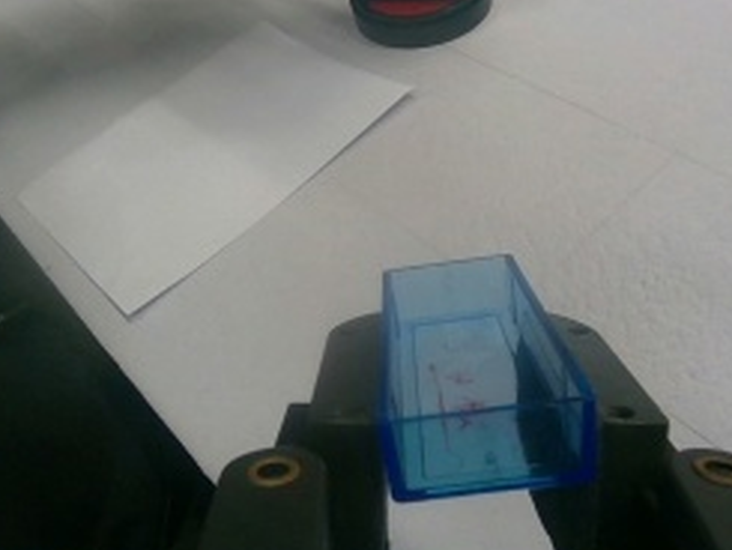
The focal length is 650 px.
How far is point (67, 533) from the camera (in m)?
0.208
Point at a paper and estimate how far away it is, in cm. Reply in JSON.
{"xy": [201, 159], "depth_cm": 28.3}
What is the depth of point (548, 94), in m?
0.272
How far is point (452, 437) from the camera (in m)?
0.078
